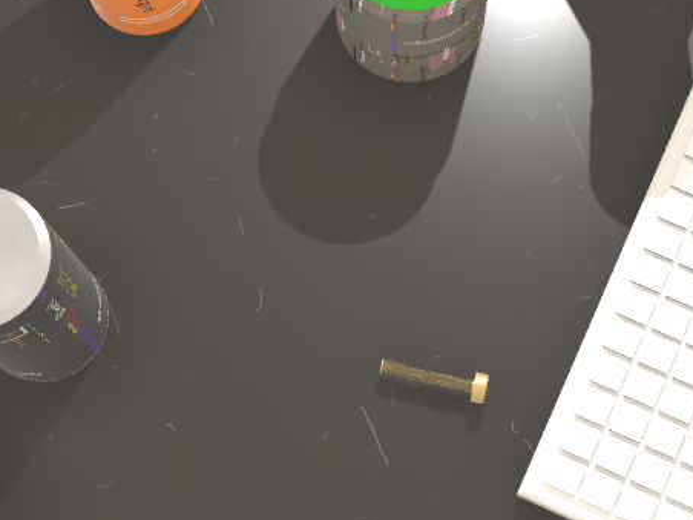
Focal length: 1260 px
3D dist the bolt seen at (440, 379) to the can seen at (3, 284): 22.2 cm.
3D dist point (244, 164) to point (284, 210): 3.5 cm.
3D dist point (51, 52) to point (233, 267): 16.4 cm.
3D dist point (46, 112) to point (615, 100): 31.4 cm.
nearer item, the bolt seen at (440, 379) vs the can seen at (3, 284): The can.
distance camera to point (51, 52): 71.4 cm.
